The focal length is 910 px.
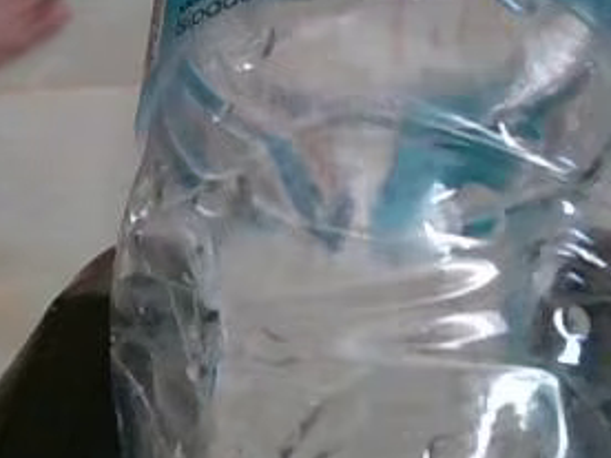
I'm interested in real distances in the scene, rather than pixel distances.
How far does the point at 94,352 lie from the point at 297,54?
0.03 meters

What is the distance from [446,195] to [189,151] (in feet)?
0.07

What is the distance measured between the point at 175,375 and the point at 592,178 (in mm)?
36

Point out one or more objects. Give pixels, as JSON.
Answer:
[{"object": "crumpled clear plastic water bottle", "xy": [392, 180]}]

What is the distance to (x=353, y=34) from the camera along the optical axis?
0.252ft

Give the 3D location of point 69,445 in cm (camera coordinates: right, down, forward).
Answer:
(-1.7, 1.6, 6.5)

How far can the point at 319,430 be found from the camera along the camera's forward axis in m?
0.07

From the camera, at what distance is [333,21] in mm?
78

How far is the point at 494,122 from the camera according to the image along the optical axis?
0.239 ft

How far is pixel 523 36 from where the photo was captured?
76 millimetres

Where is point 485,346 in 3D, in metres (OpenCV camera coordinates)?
(0.013, 0.009, 0.067)

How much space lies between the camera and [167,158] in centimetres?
7.7

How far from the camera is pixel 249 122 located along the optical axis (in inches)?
3.00

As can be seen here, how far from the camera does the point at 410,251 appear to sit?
0.228 ft
